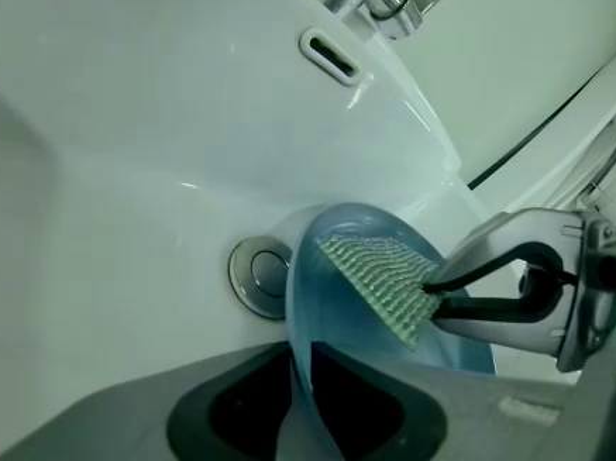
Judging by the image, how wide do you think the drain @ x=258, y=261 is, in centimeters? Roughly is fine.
3
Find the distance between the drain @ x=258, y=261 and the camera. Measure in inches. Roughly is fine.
5
